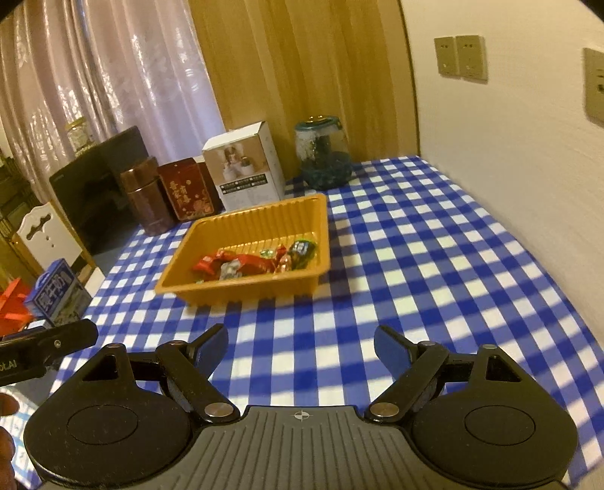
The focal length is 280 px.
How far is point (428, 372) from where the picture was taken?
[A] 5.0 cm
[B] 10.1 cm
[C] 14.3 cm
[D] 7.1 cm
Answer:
D
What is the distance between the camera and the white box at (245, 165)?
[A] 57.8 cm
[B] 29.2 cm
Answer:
A
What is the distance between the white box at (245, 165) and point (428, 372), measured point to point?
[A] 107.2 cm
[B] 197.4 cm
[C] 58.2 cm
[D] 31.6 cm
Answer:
C
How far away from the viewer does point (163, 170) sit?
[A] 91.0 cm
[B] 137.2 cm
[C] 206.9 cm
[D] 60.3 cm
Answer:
D
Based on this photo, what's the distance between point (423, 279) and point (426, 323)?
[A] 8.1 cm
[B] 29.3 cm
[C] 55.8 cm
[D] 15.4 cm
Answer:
A
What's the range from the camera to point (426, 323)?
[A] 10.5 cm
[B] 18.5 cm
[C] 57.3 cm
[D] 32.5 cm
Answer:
D
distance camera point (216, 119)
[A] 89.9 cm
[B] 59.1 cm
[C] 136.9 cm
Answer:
C
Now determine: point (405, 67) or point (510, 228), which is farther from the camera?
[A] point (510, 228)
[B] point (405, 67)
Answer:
B
